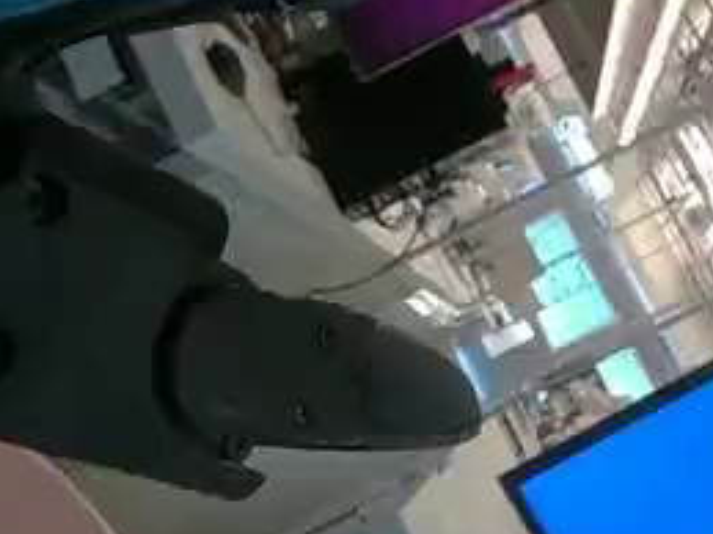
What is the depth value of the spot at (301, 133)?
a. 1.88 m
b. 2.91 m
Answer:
a.
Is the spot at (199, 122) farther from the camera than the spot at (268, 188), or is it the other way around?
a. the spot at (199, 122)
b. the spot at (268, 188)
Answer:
b.
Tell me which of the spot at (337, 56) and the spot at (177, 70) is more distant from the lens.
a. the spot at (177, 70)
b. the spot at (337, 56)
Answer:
b.
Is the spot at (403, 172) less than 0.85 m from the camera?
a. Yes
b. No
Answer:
b.
